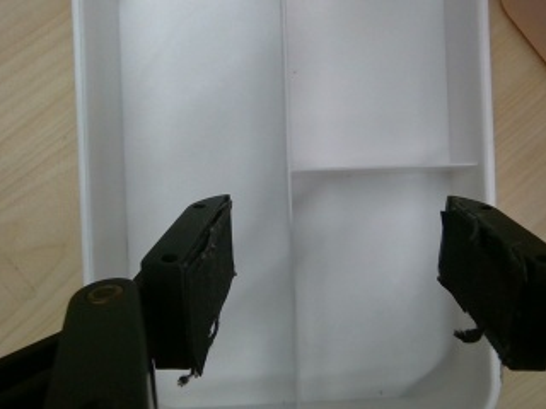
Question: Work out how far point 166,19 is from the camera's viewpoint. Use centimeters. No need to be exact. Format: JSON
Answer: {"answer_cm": 17}

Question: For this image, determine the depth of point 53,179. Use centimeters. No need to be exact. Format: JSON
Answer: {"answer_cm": 18}

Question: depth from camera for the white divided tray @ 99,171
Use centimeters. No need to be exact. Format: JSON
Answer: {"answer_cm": 16}

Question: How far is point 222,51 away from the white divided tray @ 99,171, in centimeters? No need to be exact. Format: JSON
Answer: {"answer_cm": 7}

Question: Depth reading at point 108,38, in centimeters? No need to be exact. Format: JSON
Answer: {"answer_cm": 17}

